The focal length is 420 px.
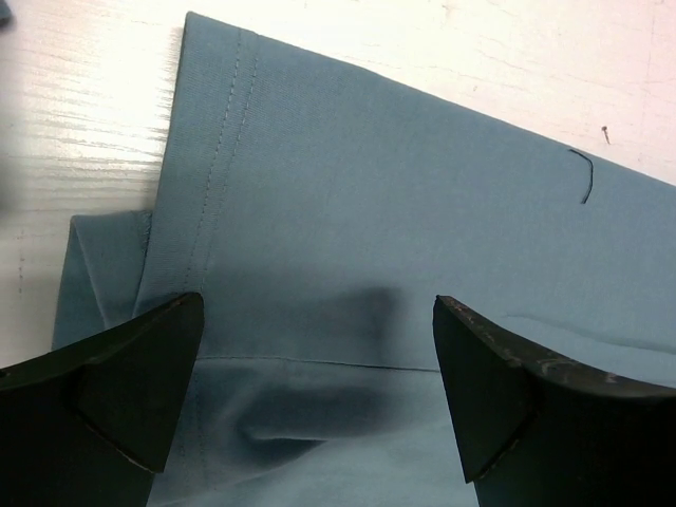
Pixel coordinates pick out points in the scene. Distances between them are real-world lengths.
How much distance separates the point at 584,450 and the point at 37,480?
0.09 meters

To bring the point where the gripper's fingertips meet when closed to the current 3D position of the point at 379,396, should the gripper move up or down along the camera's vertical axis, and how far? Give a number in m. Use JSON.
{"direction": "down", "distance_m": 0.042}

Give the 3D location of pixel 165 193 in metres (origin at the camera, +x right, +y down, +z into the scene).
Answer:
(-0.055, -0.021, 0.138)

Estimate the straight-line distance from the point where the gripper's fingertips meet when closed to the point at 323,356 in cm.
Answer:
3.0

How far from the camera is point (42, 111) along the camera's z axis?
129 mm

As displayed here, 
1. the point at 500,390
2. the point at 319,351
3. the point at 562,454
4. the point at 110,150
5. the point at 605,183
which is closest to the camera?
the point at 562,454

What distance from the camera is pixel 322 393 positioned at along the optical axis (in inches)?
6.64

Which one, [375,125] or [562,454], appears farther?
[375,125]

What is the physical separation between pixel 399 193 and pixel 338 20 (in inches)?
2.74

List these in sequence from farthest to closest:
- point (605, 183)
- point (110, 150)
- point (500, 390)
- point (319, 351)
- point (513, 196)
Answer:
point (605, 183)
point (513, 196)
point (319, 351)
point (110, 150)
point (500, 390)

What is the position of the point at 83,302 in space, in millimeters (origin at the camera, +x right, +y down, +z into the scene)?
(-83, 15, 138)

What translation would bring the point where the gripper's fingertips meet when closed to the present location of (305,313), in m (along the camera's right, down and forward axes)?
(-0.004, 0.005, 0.013)

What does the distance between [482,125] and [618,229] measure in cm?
10.7

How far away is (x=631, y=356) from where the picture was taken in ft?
0.76

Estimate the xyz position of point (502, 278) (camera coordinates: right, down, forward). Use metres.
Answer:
(0.081, 0.010, 0.193)

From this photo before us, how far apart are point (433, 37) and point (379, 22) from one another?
0.03 m

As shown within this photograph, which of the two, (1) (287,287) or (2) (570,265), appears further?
(2) (570,265)

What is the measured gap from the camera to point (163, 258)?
0.459 feet

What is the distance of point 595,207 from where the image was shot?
209mm

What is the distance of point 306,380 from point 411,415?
51mm

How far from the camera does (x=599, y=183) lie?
208 millimetres

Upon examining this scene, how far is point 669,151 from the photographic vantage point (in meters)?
0.23

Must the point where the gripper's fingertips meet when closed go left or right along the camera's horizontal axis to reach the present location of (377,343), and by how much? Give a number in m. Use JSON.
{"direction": "right", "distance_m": 0.025}

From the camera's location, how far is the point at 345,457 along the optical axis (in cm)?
17.8

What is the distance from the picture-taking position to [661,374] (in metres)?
0.24

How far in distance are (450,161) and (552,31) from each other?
0.285 ft

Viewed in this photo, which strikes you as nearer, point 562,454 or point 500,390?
point 562,454
